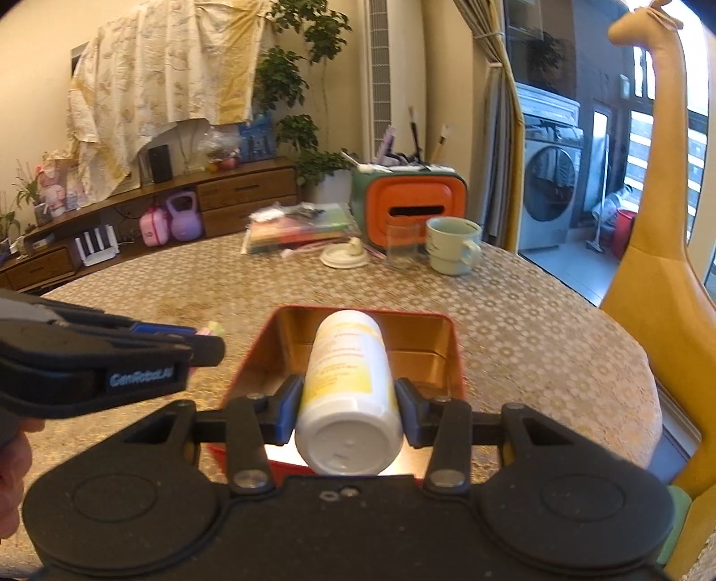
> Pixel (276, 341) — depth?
Depth: 34.3 cm.
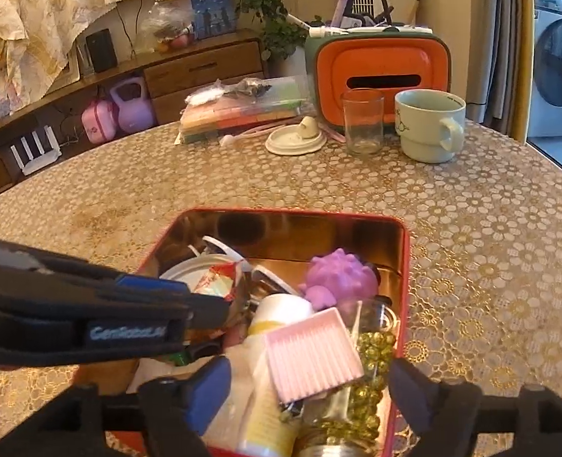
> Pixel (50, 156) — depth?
Depth: 167.2 cm.
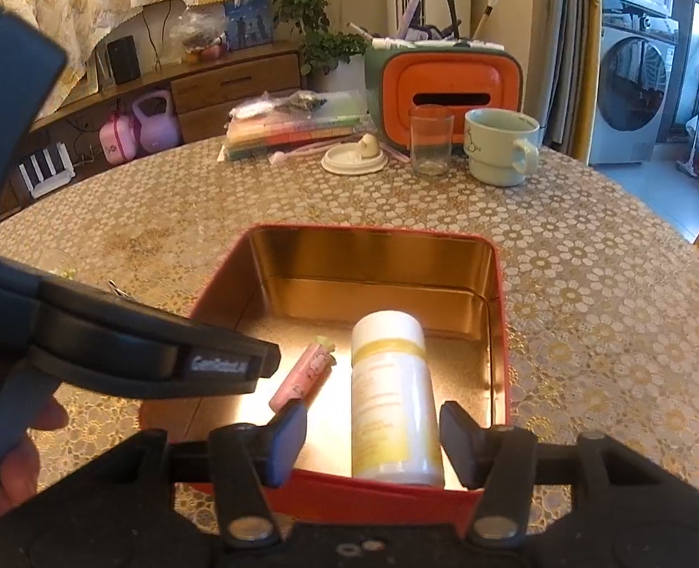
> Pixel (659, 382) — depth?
Depth: 23.7 cm.
